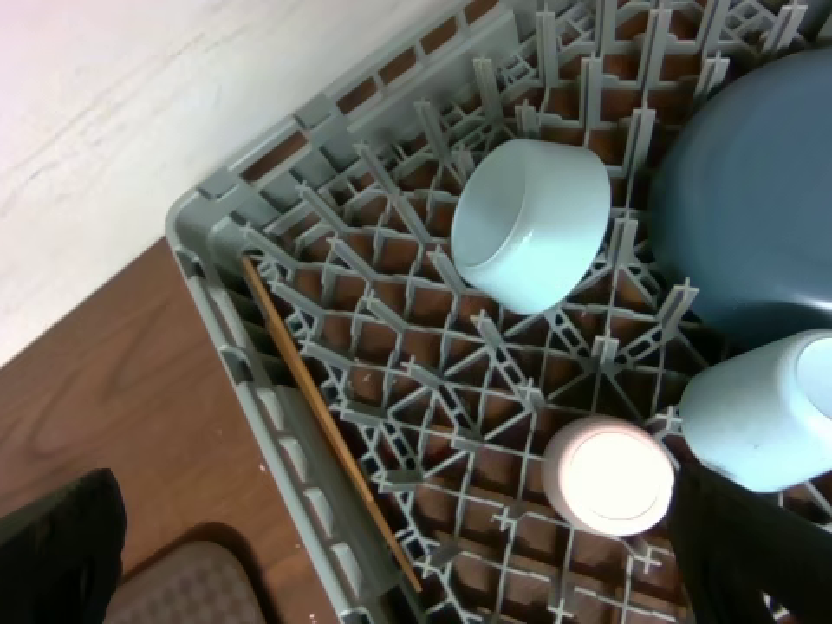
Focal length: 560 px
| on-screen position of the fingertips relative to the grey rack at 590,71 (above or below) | below |
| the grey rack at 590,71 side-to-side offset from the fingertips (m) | 0.139 right |
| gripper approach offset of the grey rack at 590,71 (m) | 0.343 |
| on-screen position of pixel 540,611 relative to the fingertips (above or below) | below |
